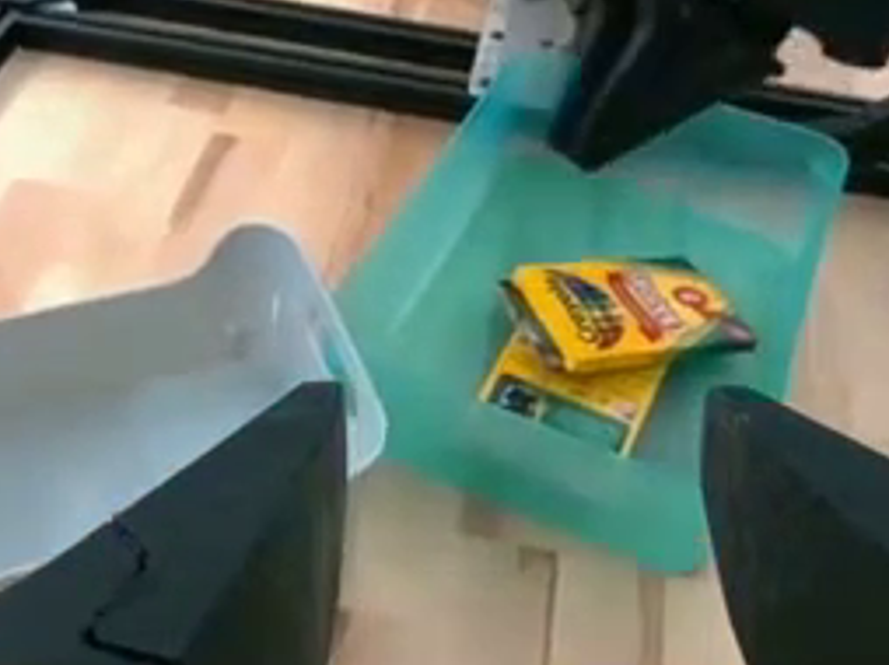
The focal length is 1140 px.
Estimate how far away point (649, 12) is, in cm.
40.9
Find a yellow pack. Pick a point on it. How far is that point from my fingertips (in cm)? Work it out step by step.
Where the fingertips would meet: at (528, 429), depth: about 11.0 cm
Yellow pack: at (610, 313), depth: about 52.8 cm
Forward = object depth - fingertip depth = 52.8 - 11.0 = 41.8 cm
Right of the fingertips: about 7.7 cm
Down from the fingertips: about 1.9 cm
Straight-line distance = sqrt(forward^2 + right^2 + down^2) = sqrt(41.8^2 + 7.7^2 + 1.9^2) = 42.5 cm
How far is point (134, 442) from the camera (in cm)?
47.8
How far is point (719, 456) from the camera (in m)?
0.103
